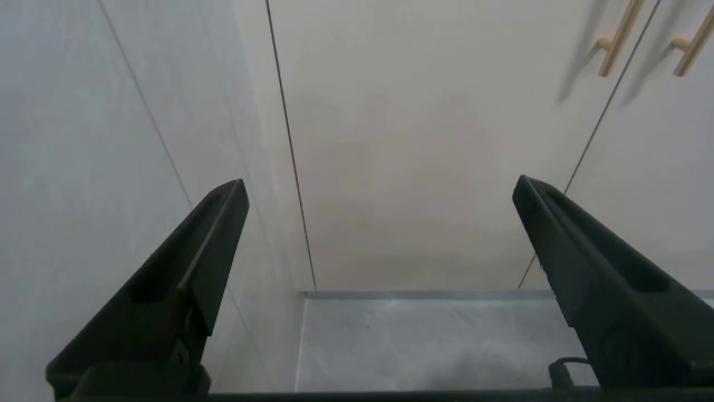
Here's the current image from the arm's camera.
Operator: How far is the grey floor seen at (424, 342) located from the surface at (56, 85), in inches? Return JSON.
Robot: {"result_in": 27.8}
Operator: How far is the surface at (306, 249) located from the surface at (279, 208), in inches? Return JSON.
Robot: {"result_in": 4.3}
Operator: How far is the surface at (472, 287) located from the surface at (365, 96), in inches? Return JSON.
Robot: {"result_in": 18.3}
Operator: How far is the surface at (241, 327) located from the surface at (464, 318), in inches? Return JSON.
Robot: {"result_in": 20.4}
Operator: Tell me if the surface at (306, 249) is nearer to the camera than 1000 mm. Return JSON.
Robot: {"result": true}
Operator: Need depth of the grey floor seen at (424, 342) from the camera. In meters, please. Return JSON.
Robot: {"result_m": 0.723}
